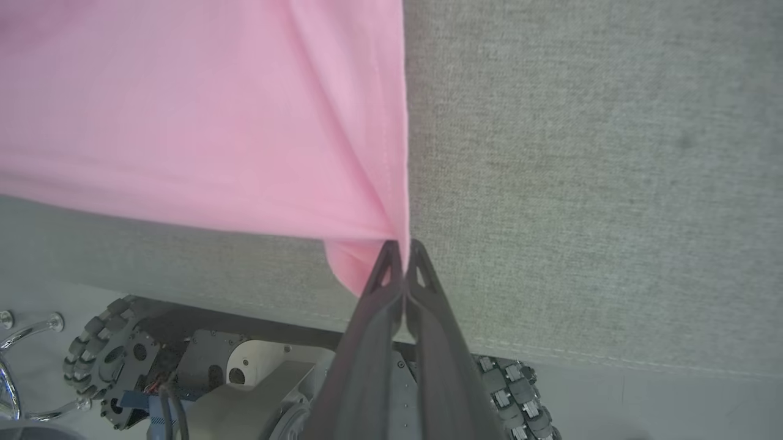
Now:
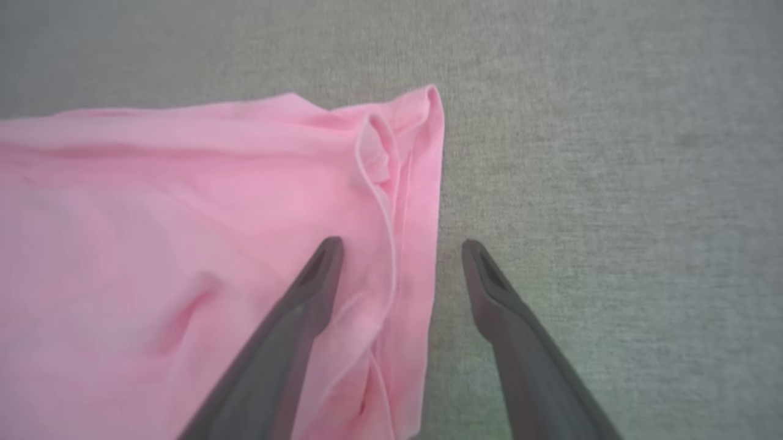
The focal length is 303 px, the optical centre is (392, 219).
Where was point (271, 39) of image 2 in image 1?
out of view
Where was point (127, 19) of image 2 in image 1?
out of view
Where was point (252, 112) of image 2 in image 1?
out of view
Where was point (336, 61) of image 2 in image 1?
out of view
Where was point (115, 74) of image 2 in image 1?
out of view
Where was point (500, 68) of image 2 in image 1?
out of view
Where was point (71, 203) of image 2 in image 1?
out of view
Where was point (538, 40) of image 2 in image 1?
out of view
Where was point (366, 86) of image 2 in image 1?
out of view
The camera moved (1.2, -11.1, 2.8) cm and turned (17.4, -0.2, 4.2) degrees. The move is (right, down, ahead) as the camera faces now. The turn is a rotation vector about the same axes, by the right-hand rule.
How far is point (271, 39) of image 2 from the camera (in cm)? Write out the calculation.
Same point in image 1: out of view, so can't triangulate
Depth ≈ 15.7 cm
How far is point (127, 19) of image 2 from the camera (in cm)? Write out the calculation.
Same point in image 1: out of view, so can't triangulate
Depth ≈ 18.9 cm
